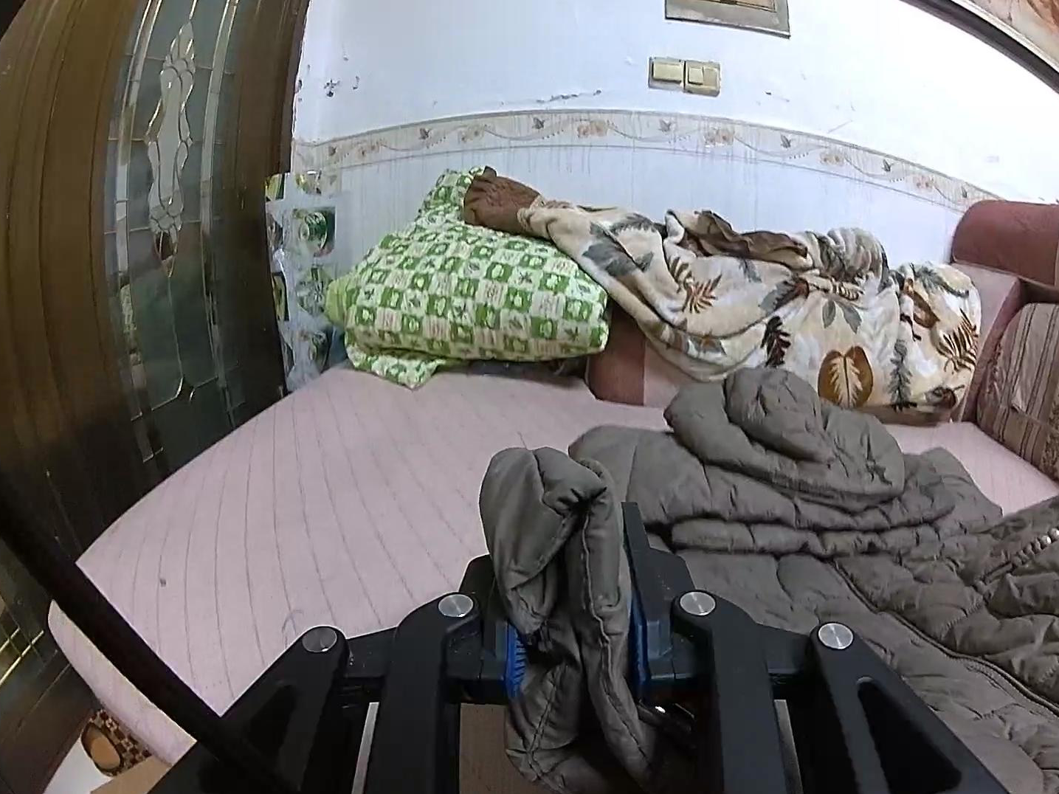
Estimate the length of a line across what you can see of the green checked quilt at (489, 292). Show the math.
Real size ≈ 35.9 cm
Edges: (396, 382), (544, 240)
Size in pixels = √((544 − 396)² + (382 − 240)²) = 205 px
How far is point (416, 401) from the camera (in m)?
0.697
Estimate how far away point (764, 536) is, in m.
0.331
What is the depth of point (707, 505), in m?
0.350
